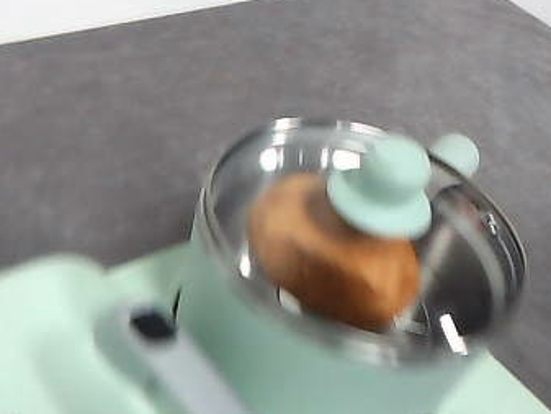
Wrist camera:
Q1. Which object has the greater depth, the spot at pixel x=357, y=378 or the spot at pixel x=228, y=18?
A1. spot at pixel x=228, y=18

Q2. What's the distance from my viewpoint to the spot at pixel x=468, y=18? In cm, please. Leave out the unit.
A2. 91.8

Q3. Which would the camera see as farther away: the spot at pixel x=519, y=293 or the spot at pixel x=538, y=329?
A3. spot at pixel x=538, y=329

